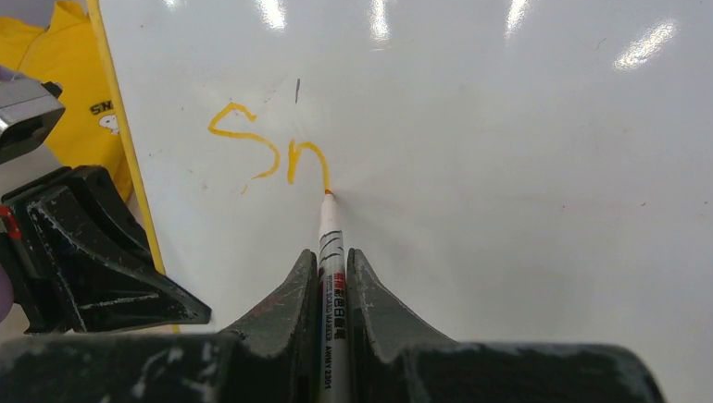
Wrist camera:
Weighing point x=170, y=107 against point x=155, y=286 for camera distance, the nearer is point x=170, y=107.
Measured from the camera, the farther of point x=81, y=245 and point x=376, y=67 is point x=81, y=245.
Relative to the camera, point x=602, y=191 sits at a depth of 17.1 centimetres.
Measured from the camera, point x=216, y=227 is 22.9 centimetres away.
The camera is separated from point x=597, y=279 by 18.9 centimetres.
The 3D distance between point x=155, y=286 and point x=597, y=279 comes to 25.1 centimetres.
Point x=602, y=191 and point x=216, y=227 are 19.5 centimetres apart.
